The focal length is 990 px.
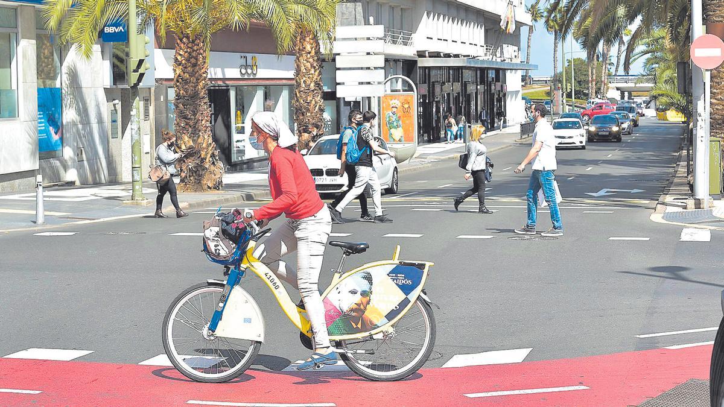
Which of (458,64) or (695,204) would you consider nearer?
(695,204)

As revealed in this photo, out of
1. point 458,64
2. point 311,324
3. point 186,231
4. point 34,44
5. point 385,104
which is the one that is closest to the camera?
point 311,324

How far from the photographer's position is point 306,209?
665 cm

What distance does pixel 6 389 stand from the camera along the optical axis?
6.66m

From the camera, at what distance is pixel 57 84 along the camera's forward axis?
2603 centimetres

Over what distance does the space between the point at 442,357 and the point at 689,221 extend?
9.85 metres

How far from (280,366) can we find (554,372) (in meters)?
1.99

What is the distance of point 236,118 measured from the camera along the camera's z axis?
33969 mm

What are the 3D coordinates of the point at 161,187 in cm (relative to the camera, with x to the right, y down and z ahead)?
(-372, -30, 1836)

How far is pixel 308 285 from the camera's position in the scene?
6.64 m

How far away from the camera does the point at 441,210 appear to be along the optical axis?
19.1 metres

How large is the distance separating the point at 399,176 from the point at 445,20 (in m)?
28.7

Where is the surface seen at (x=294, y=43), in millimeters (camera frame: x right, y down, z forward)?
(-2281, -5374, 33281)

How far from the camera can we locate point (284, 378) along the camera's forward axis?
693 cm

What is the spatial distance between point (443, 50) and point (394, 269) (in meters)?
51.7

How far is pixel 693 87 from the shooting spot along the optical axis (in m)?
18.3

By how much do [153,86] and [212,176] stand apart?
17.1 feet

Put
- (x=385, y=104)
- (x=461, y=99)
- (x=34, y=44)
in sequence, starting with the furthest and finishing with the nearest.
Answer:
(x=461, y=99)
(x=385, y=104)
(x=34, y=44)

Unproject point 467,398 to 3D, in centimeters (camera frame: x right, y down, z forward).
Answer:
(67, 125, 634)

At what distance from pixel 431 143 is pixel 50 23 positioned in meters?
36.5

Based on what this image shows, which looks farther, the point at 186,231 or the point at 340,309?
the point at 186,231

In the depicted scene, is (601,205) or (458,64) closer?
(601,205)

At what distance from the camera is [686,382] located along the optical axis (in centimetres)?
645
